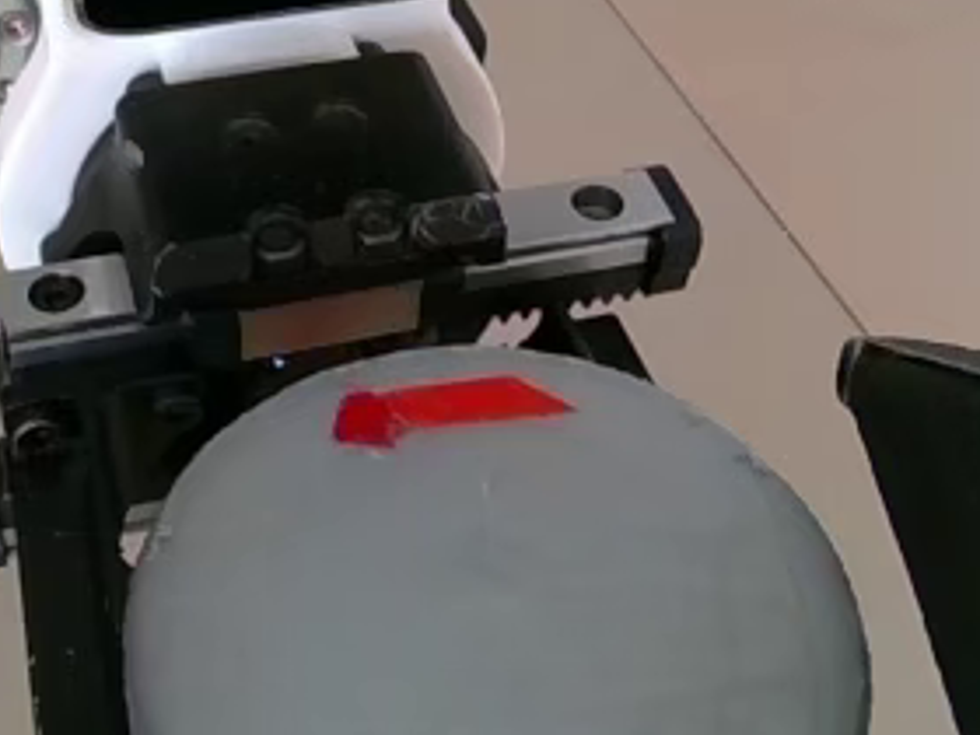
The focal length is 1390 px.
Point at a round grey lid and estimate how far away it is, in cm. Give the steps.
Pixel: (498, 694)
Edges: (131, 688), (866, 677)
Apparent span = sqrt((866 - 131)**2 + (688 - 677)**2) = 735 px
True span ~ 4.5 cm
Distance = focal length * true span / apparent span = 1390 * 4.5 / 735 = 8.5 cm
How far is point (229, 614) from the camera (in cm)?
9.0
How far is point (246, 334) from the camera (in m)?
0.134
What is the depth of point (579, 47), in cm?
55.7
